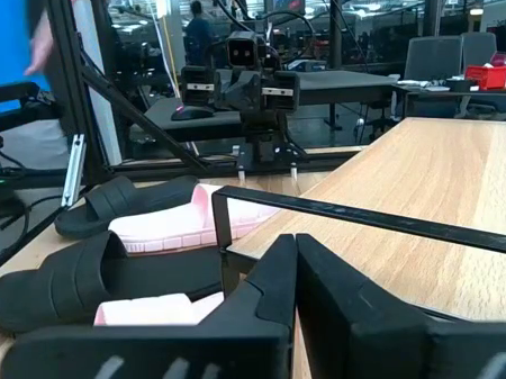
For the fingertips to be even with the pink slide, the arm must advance 35.1cm.
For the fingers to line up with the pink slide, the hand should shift 13.3cm to the left.
